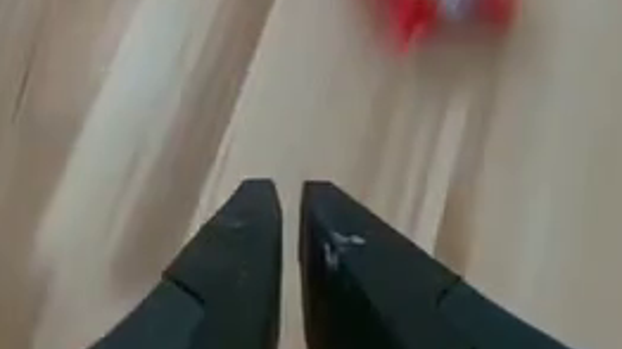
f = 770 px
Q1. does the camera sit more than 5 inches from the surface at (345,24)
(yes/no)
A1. Yes

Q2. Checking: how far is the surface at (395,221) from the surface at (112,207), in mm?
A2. It's about 102 millimeters.

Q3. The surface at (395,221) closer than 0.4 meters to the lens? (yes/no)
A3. Yes

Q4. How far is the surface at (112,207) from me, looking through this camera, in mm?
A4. Approximately 239 millimeters.

